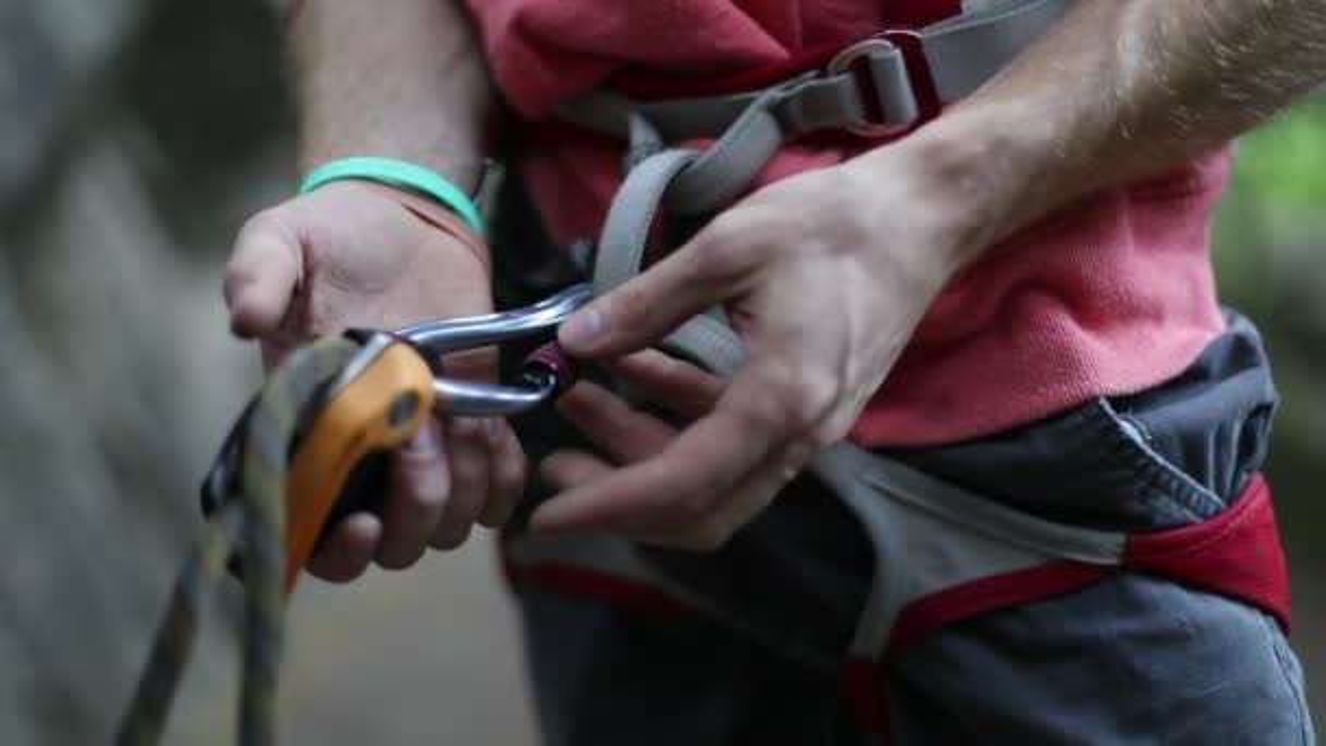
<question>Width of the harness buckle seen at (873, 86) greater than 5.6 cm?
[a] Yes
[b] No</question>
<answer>[b]</answer>
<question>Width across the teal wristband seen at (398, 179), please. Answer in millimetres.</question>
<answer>11 mm</answer>
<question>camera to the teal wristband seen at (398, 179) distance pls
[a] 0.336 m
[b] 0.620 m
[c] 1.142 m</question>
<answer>[c]</answer>
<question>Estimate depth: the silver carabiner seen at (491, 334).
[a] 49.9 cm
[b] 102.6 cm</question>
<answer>[b]</answer>
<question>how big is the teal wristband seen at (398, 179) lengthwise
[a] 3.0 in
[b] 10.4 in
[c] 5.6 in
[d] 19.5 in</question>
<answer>[a]</answer>
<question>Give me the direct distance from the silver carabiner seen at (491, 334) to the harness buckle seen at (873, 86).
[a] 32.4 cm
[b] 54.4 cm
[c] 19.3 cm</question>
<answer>[c]</answer>
